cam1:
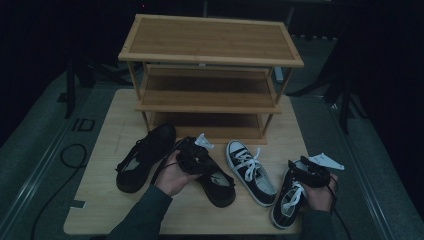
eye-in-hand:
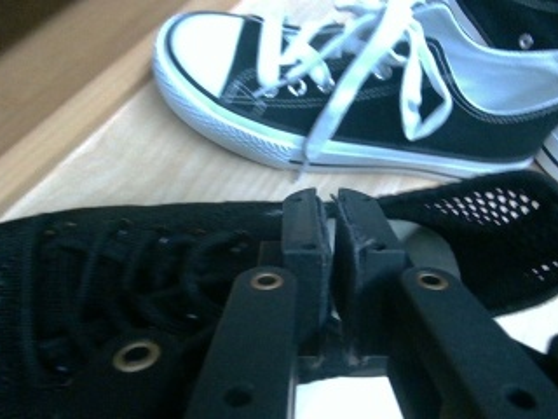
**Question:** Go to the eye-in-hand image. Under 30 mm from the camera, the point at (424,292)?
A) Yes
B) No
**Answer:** B) No

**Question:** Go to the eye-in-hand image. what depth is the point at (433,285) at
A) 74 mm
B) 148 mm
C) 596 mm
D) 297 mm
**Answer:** A) 74 mm

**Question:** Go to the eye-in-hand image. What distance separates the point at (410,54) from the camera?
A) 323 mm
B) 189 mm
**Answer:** B) 189 mm

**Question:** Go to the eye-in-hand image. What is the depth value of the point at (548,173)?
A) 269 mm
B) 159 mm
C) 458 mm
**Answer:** A) 269 mm

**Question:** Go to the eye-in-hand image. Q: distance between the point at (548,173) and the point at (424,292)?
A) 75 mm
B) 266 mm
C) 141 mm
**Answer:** B) 266 mm

